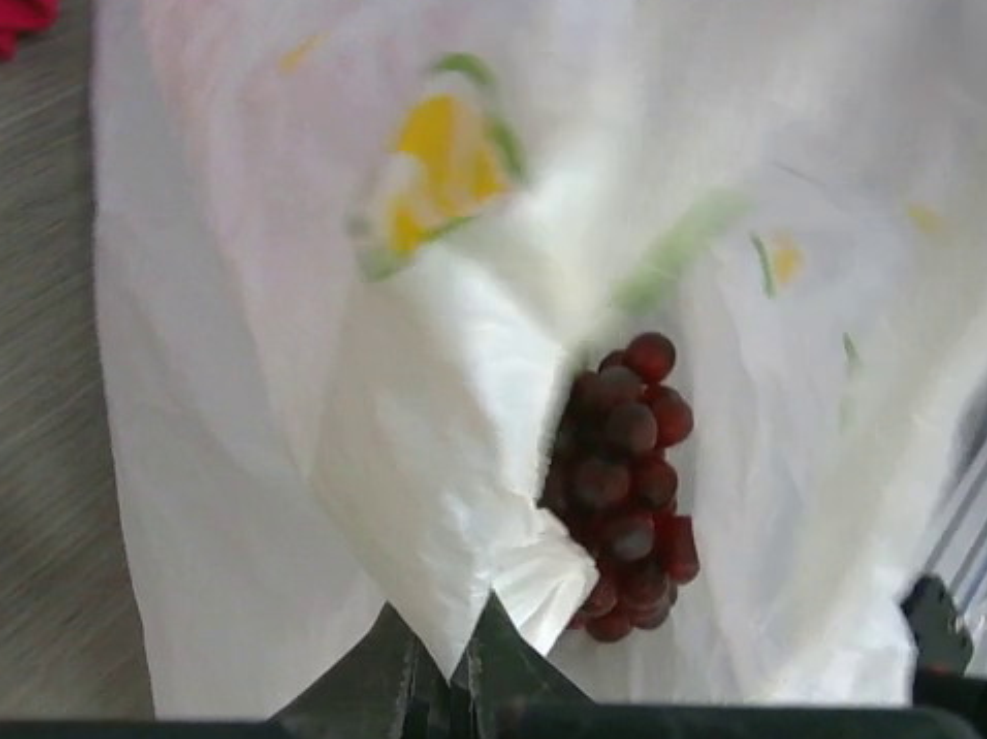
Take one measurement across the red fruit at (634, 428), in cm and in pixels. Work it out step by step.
Physical size: about 1.9 cm
Opposite edges: (608, 415), (656, 439)
Size in the image = sqrt((656 - 608)^2 + (439 - 415)^2) = 54 px
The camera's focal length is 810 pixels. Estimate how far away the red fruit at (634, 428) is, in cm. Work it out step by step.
Distance from the camera = focal length * physical size / size in the image = 810 * 1.9 / 54 = 28.5 cm
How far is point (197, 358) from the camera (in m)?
0.279
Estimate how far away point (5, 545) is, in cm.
25.3
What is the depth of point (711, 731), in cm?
3.4
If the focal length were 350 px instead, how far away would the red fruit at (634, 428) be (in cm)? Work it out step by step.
Distance from the camera = focal length * physical size / size in the image = 350 * 1.9 / 54 = 12.3 cm
